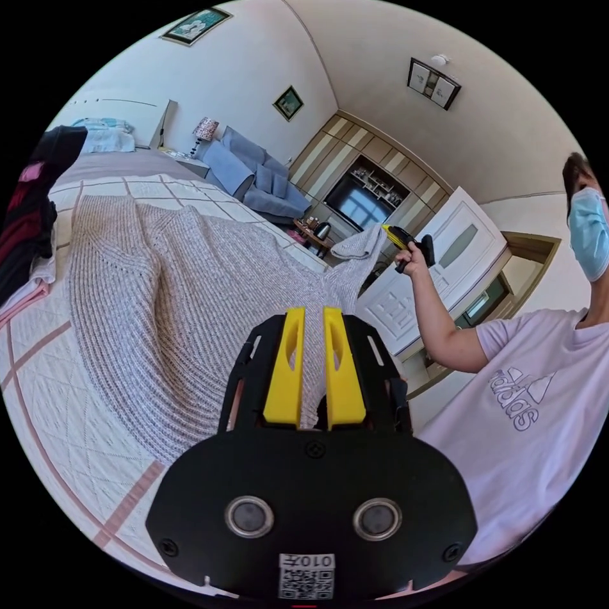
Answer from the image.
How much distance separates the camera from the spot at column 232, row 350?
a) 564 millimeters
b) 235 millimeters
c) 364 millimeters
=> b) 235 millimeters
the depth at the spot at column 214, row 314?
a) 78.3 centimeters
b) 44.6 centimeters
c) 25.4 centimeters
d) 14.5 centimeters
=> c) 25.4 centimeters
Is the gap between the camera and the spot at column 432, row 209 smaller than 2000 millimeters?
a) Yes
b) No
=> b) No
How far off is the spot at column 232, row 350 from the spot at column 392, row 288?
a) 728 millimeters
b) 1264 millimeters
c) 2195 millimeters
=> c) 2195 millimeters
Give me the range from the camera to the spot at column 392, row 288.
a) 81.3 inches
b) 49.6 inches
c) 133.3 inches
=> a) 81.3 inches
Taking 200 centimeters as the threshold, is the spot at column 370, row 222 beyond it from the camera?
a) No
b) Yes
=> b) Yes
